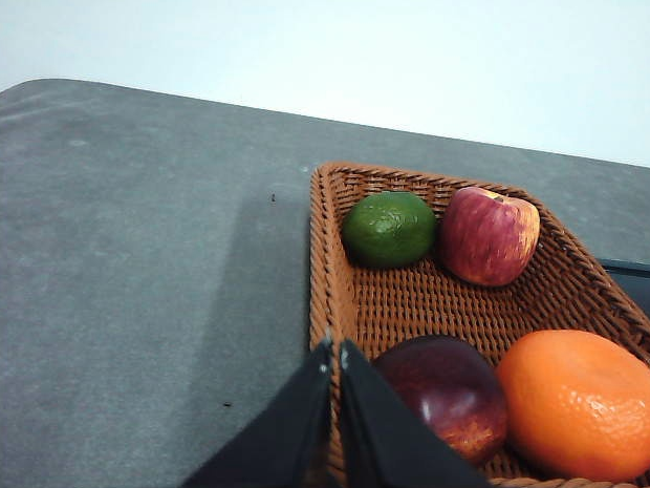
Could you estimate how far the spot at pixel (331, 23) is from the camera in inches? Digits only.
25.7
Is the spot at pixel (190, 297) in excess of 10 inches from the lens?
yes
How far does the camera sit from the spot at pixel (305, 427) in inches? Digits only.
3.3
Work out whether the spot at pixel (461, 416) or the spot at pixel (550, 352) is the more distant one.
spot at pixel (550, 352)
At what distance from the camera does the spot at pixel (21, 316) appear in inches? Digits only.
11.4
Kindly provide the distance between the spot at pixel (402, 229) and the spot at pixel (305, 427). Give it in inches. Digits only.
10.5
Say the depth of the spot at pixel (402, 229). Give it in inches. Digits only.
13.4
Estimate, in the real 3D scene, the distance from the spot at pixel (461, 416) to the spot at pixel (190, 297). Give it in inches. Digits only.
7.9
